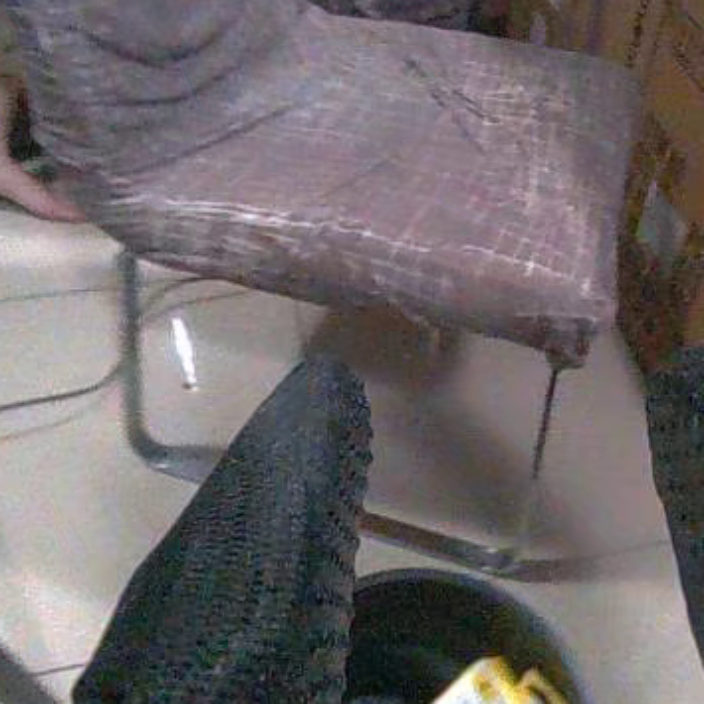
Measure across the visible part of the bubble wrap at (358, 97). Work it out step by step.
Real size: about 50.6 cm
Edges: (9, 14), (627, 162)
Apparent size = sqrt((627 - 9)^2 + (162 - 14)^2) = 635 px
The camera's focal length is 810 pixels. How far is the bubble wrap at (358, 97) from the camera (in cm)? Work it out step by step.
Depth = focal length * real size / apparent size = 810 * 50.6 / 635 = 64.5 cm
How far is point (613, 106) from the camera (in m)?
0.781
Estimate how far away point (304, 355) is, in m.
1.075
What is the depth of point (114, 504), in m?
0.918
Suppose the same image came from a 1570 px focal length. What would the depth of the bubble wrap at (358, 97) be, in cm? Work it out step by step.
Depth = focal length * real size / apparent size = 1570 * 50.6 / 635 = 125.1 cm
